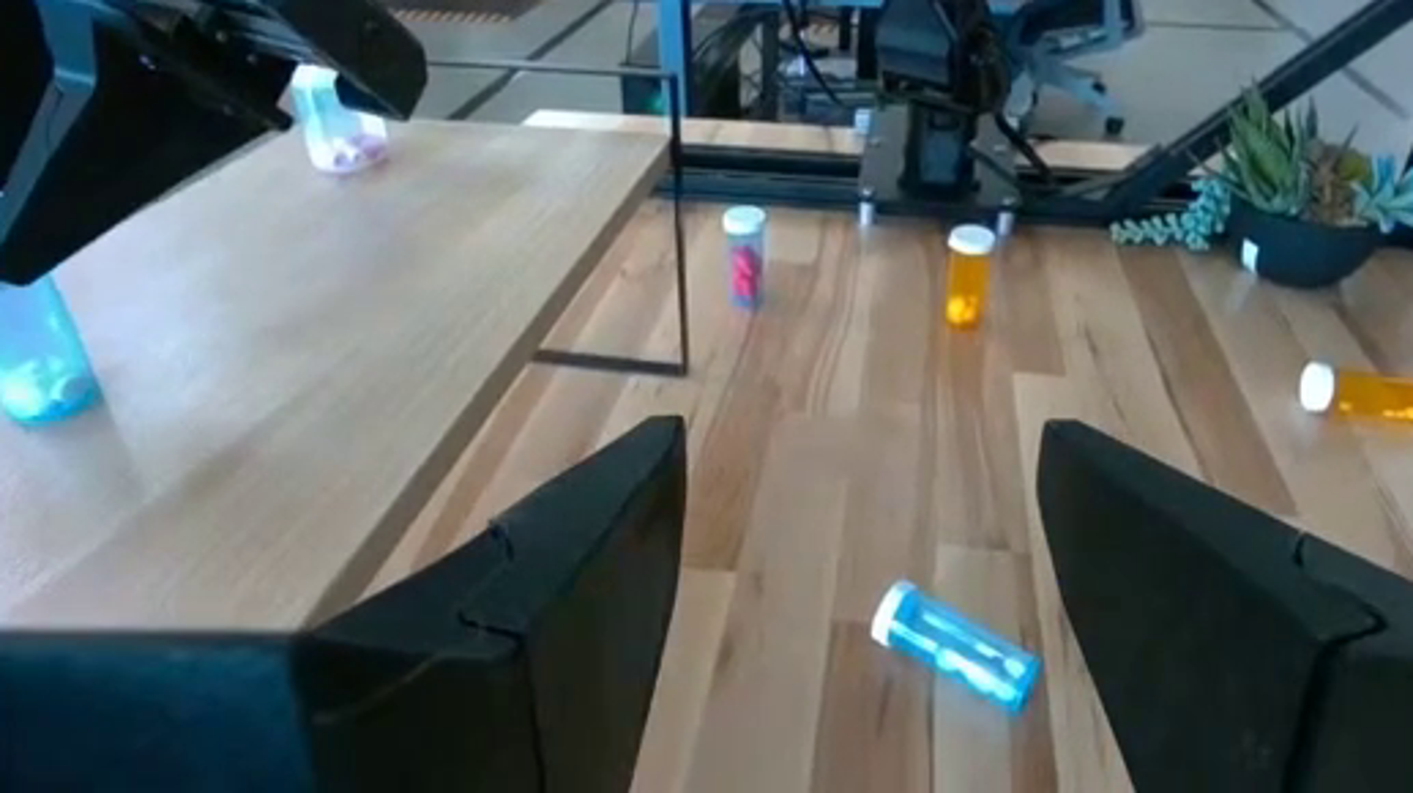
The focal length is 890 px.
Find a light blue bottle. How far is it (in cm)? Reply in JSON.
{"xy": [922, 630], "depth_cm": 35.1}
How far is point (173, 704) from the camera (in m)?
0.034
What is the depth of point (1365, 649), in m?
0.057
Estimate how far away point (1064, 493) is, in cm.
9.9
